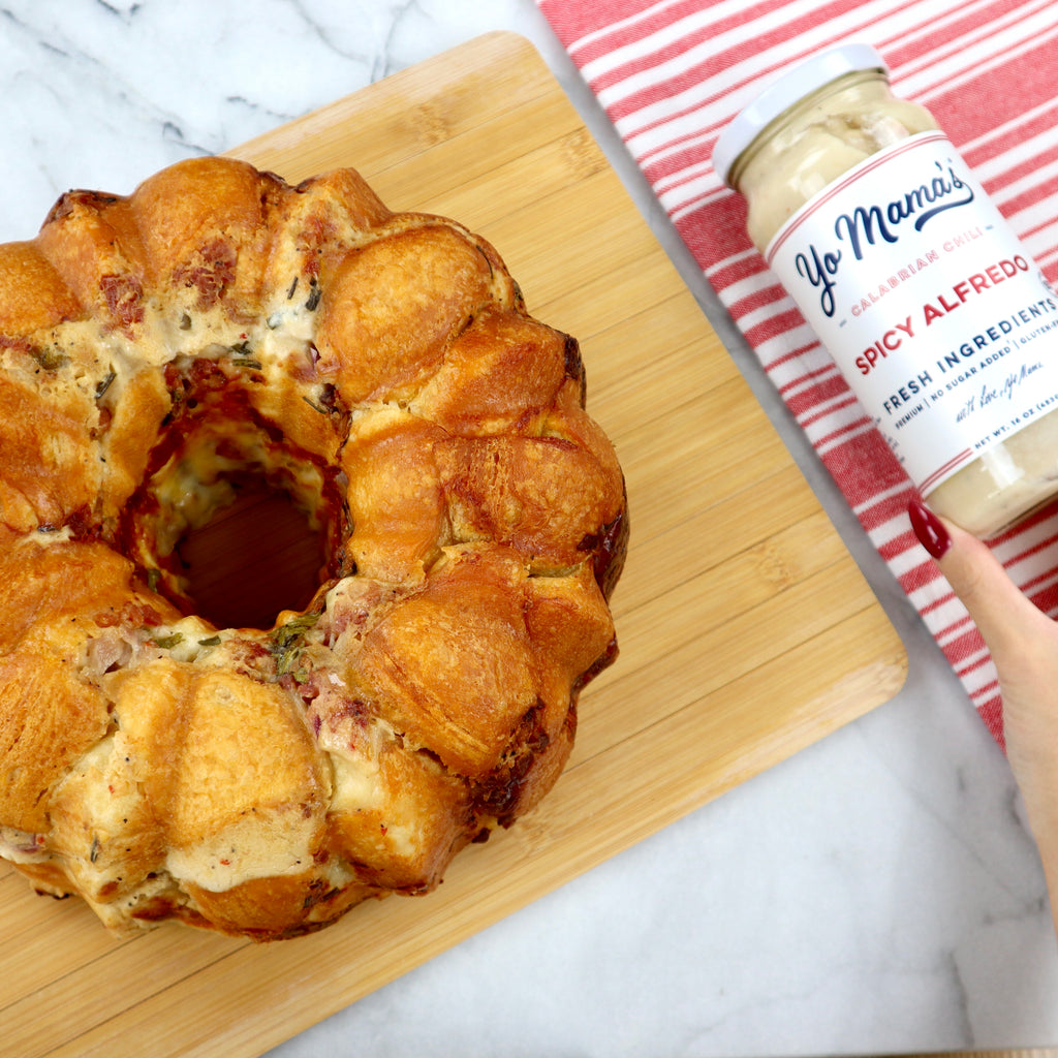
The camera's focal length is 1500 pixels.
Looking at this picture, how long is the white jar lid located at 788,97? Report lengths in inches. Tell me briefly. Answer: Estimated 2.7 in.
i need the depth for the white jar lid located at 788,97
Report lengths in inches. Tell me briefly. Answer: I'd say 20.7 in.
